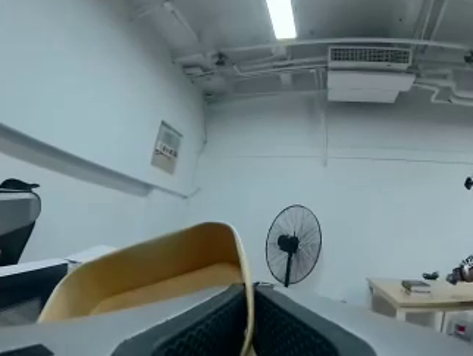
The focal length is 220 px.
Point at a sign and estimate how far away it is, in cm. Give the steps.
Position in the image: (166, 144)
Opposite edges: (161, 169), (172, 126)
Span in the image = sqrt((172 - 161)^2 + (169 - 126)^2) = 44 px
True span: about 54.0 cm
Distance from the camera = focal length * true span / span in the image = 220 * 54.0 / 44 = 270.0 cm
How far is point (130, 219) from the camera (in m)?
2.175
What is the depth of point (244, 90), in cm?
317.2
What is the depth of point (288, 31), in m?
1.703
